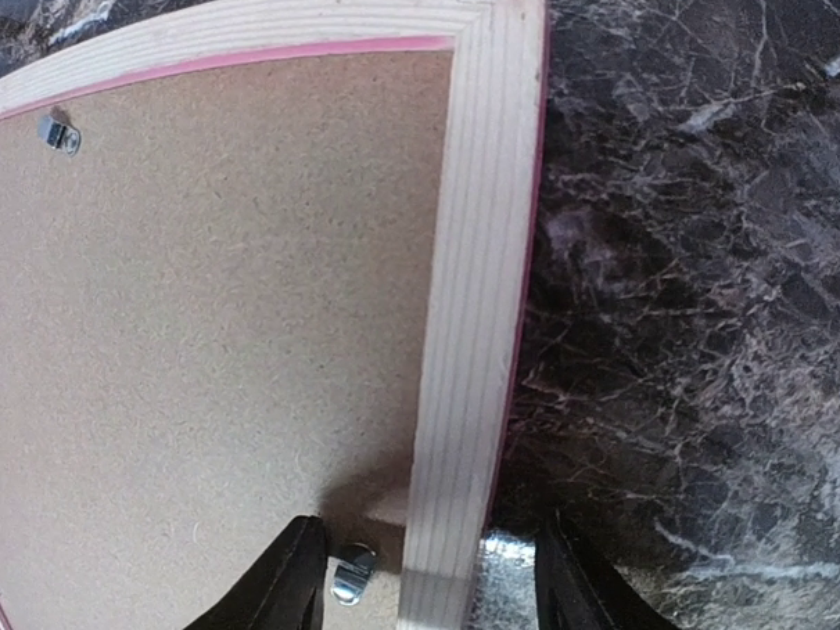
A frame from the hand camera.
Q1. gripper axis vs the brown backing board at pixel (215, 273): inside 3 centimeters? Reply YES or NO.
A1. NO

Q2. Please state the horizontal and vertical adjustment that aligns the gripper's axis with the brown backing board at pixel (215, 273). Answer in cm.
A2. left by 5.0 centimeters / up by 4.9 centimeters

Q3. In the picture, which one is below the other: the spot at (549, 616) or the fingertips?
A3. the spot at (549, 616)

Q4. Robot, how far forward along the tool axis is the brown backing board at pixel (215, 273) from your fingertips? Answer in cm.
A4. 3.2 centimeters

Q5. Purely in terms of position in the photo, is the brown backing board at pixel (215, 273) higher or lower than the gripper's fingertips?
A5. higher

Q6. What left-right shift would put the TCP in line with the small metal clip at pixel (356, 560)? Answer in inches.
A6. left by 0.7 inches

